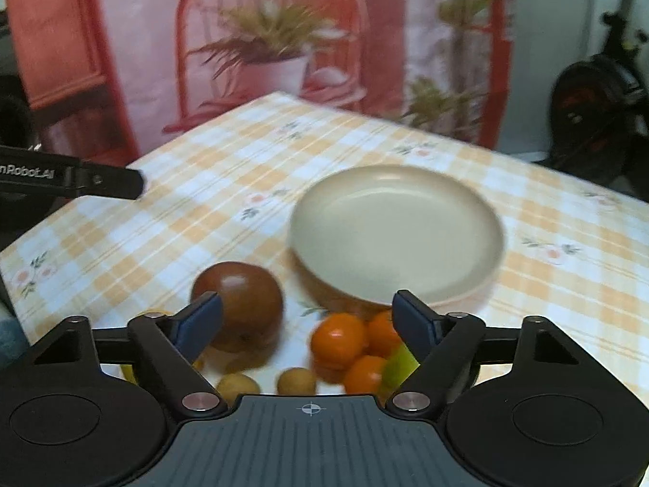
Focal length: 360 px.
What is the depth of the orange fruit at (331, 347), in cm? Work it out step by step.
Actual span: about 4.2 cm
Opposite edges: (315, 364), (360, 319)
Span in pixels = sqrt((360 - 315)^2 + (364 - 319)^2) = 64 px
Distance = focal length * actual span / span in pixels = 360 * 4.2 / 64 = 23.6 cm
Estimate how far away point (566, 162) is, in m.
1.17
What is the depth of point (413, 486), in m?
0.04
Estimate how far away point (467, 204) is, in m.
0.34
